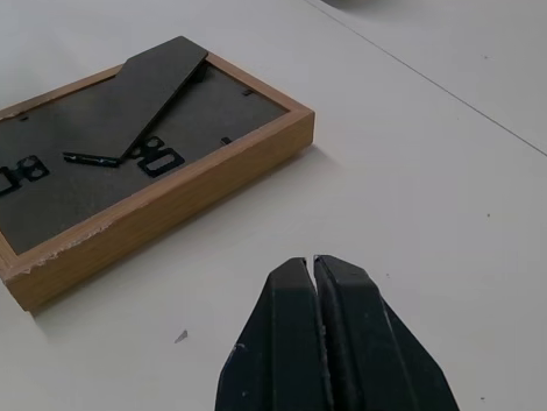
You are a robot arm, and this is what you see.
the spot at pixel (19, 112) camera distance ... 10 inches
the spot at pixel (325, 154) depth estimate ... 10 inches
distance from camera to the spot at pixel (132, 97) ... 10 inches
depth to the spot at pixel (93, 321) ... 7 inches
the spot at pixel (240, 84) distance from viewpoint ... 10 inches
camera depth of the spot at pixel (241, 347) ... 3 inches
